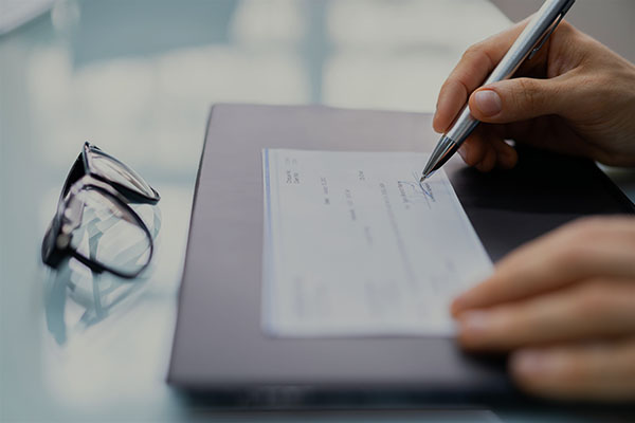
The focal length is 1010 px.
From pixel (304, 293) to the eyeglasses located at (101, 217) it is 5 inches.
In camera coordinates, the check located at (362, 244) has a depth of 17 inches.
The distance from the camera to the eyeglasses located at (101, 217) is 19 inches.
In this photo, of pixel (304, 293) and pixel (569, 184), the one closer to the camera is pixel (304, 293).
The picture puts the eyeglass lens located at (108, 233) at a depth of 18 inches.
The distance separating the check located at (362, 244) and the eyeglass frame located at (109, 190) is roughly 5 inches.
The depth at the eyeglass frame located at (109, 190) is 18 inches.
